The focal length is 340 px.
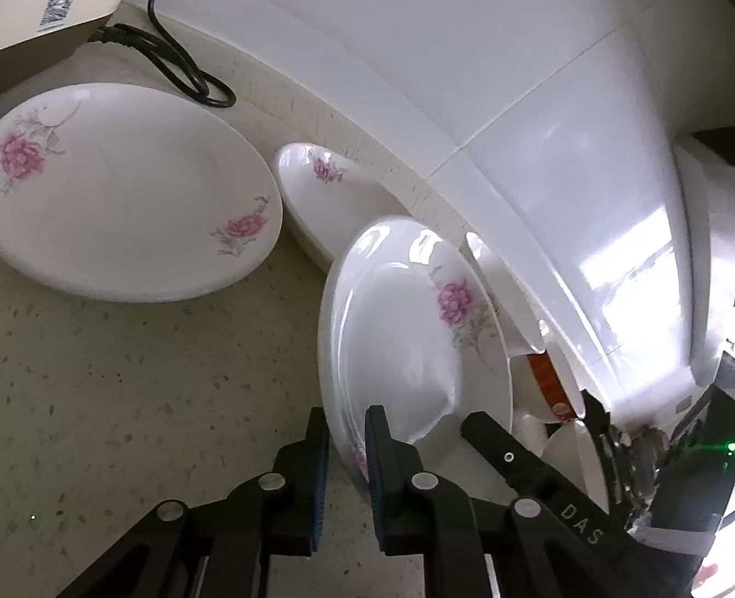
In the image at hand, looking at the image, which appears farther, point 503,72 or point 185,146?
point 503,72

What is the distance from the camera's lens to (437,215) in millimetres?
340

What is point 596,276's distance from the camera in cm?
43.1

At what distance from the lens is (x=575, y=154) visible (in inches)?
11.51

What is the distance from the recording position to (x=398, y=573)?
98 millimetres

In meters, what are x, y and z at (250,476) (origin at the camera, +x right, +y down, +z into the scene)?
(-0.035, 0.054, 0.087)

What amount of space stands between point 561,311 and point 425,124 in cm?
37.6

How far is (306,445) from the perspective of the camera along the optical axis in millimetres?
86

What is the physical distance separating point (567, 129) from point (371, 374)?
327mm

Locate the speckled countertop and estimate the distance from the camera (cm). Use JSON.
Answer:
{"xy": [76, 416], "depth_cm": 5.9}

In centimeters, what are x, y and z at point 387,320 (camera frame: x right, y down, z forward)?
(0.9, 1.0, 15.3)

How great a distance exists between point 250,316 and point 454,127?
263 millimetres

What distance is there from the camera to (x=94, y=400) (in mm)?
65

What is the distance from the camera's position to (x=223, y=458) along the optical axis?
0.275 feet

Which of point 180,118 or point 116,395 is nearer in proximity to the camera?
point 116,395

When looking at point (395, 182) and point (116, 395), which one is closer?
point (116, 395)

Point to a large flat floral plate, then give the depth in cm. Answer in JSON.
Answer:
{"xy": [126, 192], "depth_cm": 9.9}

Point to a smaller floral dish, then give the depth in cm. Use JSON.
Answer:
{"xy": [327, 192], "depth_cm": 21.3}

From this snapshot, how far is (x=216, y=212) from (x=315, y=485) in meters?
0.11

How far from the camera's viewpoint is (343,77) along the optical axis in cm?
23.9
